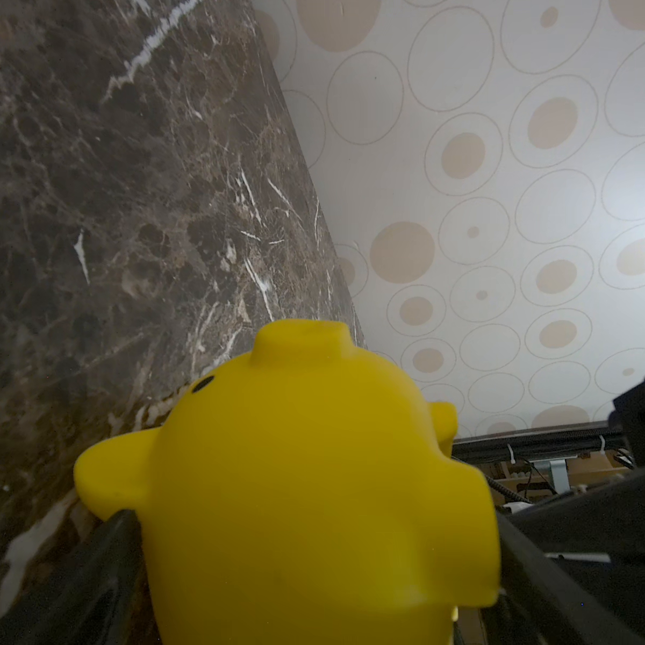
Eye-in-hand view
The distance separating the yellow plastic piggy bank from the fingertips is 1.1 in.
